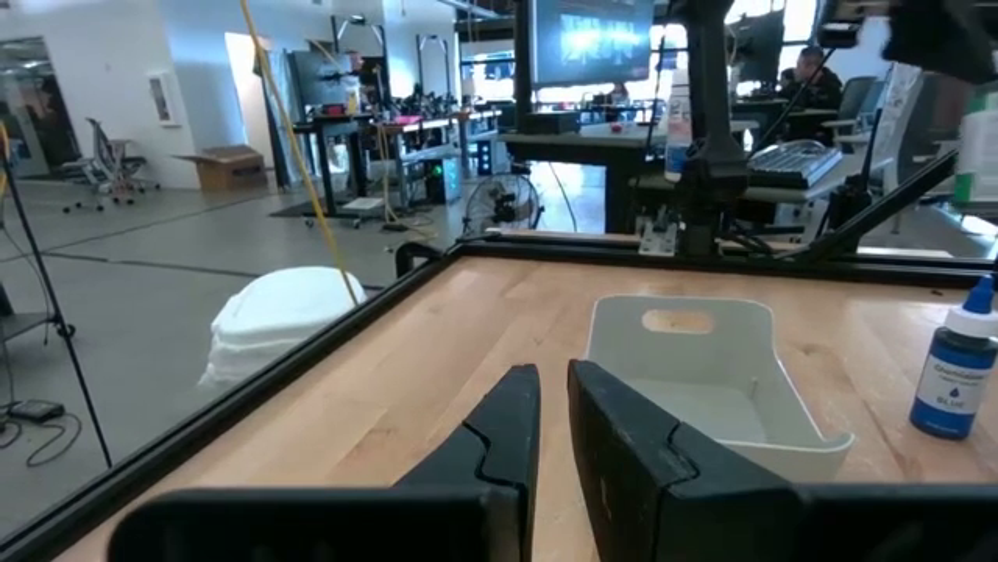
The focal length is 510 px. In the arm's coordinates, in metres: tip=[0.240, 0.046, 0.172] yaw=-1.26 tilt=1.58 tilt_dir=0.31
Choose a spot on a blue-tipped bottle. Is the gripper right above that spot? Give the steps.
Blue-tipped bottle: pixel (955, 367)
Going straight down, the gripper lands: below the image
Gap right in the image ≈ 0.301 m
Gap up in the image ≈ 0.212 m
Image right, in the arm's axes = (cos(yaw), sin(yaw)) = (cos(-1.26), sin(-1.26)) = (0.306, -0.952)
Image up, in the arm's axes = (-sin(yaw), cos(yaw)) = (0.952, 0.306)
Move = gap right * image right + gap up * image up = 0.301 * (0.306, -0.952) + 0.212 * (0.952, 0.306) = (0.294, -0.222) m
New position = tip + move = (0.240, 0.046) + (0.294, -0.222) = (0.534, -0.176) m
Length of the move = sqrt(0.294^2 + (-0.222)^2) = 0.368 m
Lined up (within 0.02 m)? 0.368 >= 0.02, so no
